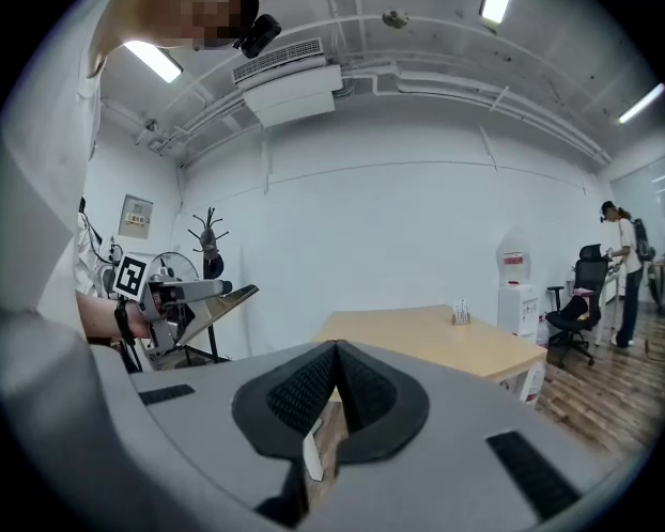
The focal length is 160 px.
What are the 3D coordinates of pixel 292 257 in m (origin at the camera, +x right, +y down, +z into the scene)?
(-0.402, -0.079, 1.592)

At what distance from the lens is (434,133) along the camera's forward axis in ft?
4.356

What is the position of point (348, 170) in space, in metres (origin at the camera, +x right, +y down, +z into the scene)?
(0.156, -0.986, 1.509)

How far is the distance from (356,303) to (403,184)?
1.239 meters

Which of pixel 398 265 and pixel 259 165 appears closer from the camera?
pixel 398 265

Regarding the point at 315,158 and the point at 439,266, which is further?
the point at 315,158

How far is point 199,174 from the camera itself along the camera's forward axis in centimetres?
205.0

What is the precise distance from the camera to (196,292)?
0.680ft

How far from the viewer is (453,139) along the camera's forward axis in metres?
1.278

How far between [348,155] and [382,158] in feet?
1.200

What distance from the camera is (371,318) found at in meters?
1.156

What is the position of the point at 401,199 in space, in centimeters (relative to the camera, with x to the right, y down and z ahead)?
(65.3, -63.4, 139.1)

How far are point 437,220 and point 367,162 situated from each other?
0.914 meters

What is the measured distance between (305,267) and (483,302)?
1.791 meters

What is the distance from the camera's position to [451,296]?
4.159 feet

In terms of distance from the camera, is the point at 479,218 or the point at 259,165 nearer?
the point at 479,218

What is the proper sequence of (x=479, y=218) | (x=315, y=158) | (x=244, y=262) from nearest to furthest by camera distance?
(x=479, y=218), (x=315, y=158), (x=244, y=262)

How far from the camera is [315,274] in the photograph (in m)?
1.533

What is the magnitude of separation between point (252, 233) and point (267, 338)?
1.180 meters

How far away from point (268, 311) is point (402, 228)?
1.580 m

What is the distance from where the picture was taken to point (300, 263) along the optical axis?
157.0cm

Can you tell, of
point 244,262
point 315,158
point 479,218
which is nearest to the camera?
point 479,218

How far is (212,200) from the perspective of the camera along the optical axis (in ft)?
6.260
